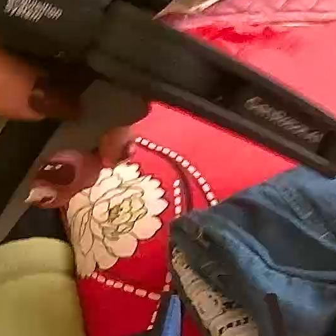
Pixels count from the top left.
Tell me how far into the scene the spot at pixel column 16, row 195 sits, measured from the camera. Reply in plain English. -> Relative to the camera, the spot at pixel column 16, row 195 sits at a depth of 142 millimeters.
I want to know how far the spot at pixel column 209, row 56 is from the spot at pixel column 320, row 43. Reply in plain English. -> The direct distance between the spot at pixel column 209, row 56 and the spot at pixel column 320, row 43 works out to 451 millimeters.
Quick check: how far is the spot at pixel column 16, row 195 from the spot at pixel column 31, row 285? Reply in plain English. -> The actual distance between the spot at pixel column 16, row 195 and the spot at pixel column 31, row 285 is close to 115 millimeters.
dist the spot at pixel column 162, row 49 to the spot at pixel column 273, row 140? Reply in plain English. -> The distance separating the spot at pixel column 162, row 49 and the spot at pixel column 273, row 140 is roughly 41 millimeters.
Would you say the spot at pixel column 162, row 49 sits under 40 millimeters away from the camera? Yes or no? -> No
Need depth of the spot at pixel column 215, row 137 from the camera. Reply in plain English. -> Along the camera's viewing axis, the spot at pixel column 215, row 137 is 326 millimeters out.
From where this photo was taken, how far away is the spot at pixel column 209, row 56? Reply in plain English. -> The camera is separated from the spot at pixel column 209, row 56 by 99 millimeters.
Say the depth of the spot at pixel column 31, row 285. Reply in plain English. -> The estimated depth of the spot at pixel column 31, row 285 from the camera is 232 millimeters.
